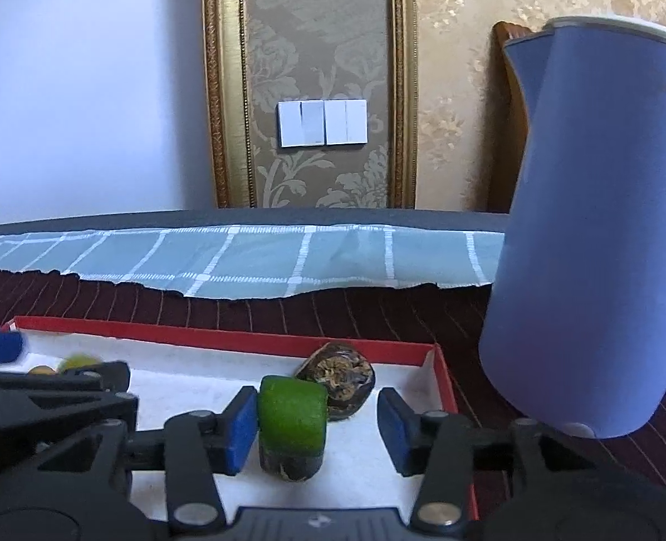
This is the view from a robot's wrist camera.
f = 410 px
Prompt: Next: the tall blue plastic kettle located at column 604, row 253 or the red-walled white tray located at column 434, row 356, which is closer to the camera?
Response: tall blue plastic kettle

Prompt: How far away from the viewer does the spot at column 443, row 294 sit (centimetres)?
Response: 34.3

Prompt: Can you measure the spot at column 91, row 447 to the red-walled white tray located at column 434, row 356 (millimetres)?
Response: 196

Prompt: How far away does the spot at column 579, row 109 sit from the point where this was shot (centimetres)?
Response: 16.8

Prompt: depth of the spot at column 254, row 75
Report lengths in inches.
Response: 28.0

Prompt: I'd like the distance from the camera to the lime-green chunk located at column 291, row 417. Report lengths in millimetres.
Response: 131

